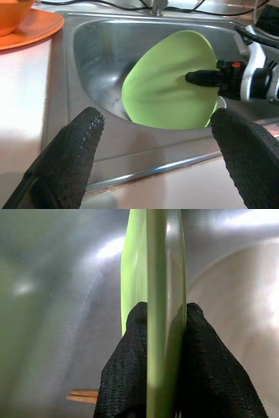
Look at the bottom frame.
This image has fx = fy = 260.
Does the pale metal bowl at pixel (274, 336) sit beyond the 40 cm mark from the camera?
No
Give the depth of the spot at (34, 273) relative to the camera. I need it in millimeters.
270 mm
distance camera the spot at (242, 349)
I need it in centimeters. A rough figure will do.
20 cm
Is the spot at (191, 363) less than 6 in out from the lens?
Yes
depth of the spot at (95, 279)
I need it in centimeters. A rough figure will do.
30 cm
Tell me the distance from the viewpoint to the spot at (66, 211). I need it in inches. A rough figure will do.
10 in
